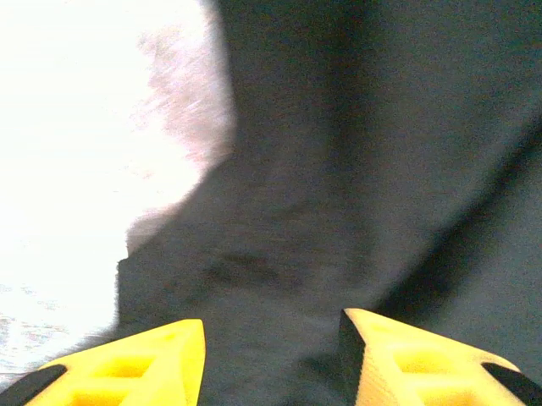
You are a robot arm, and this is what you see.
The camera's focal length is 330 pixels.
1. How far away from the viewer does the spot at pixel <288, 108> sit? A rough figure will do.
13 centimeters.
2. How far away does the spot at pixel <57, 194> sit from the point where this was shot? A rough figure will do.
13 centimeters.
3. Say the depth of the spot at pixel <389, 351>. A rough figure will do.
7 centimeters.
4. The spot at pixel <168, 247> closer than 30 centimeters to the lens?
Yes.
